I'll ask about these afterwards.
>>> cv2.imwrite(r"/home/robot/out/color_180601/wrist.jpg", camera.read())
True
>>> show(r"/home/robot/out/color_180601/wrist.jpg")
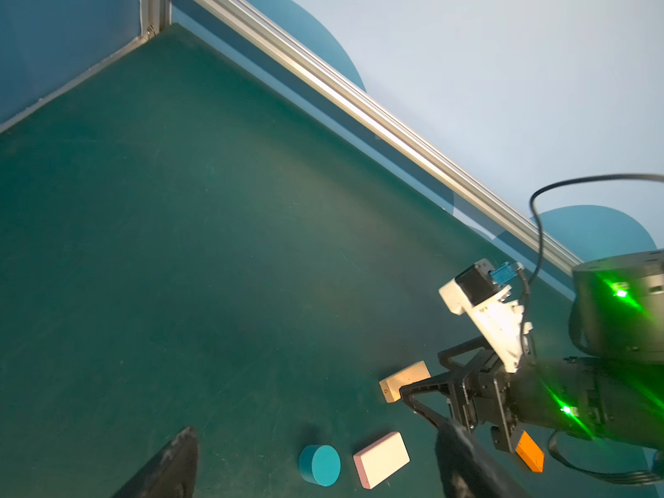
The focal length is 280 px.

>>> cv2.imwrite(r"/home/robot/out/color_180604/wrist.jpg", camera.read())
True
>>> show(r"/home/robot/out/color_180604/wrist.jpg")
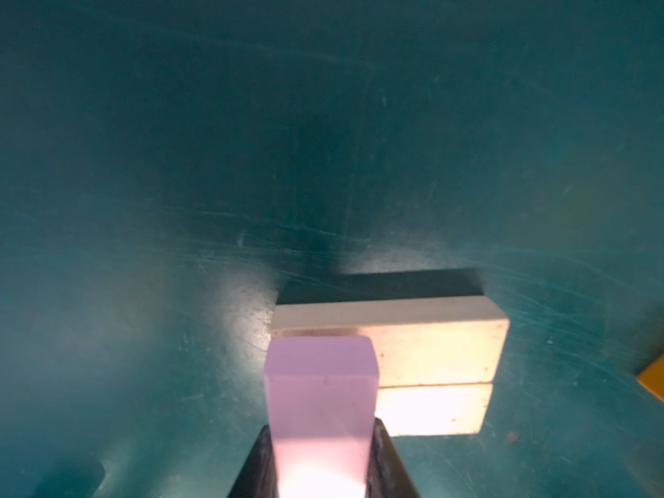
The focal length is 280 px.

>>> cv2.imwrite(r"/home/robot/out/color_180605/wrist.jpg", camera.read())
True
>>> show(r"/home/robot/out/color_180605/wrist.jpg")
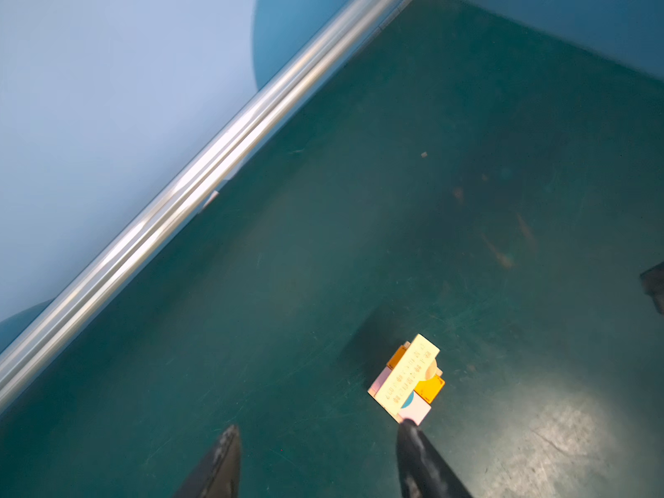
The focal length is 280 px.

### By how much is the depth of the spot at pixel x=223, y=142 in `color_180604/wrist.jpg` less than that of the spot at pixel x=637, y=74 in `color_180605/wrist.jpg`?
354 millimeters

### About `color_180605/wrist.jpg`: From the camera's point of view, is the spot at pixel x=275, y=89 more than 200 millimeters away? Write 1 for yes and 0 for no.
1

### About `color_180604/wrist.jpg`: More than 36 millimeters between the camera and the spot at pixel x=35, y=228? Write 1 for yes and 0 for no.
1

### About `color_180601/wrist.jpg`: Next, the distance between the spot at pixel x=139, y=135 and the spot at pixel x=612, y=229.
about 849 millimeters

